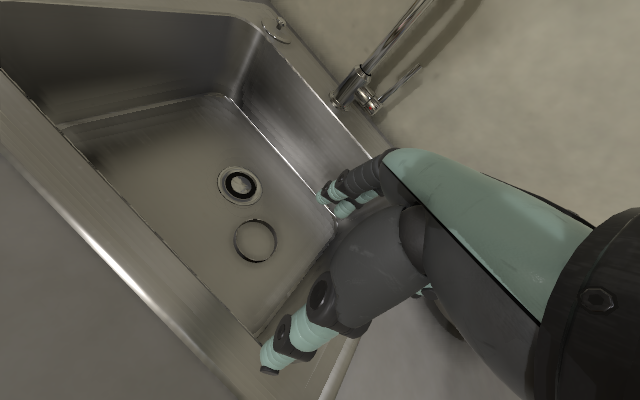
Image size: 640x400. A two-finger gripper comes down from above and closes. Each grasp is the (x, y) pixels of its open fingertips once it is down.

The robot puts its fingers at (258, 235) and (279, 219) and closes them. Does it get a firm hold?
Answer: Yes

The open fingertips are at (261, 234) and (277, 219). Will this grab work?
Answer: Yes

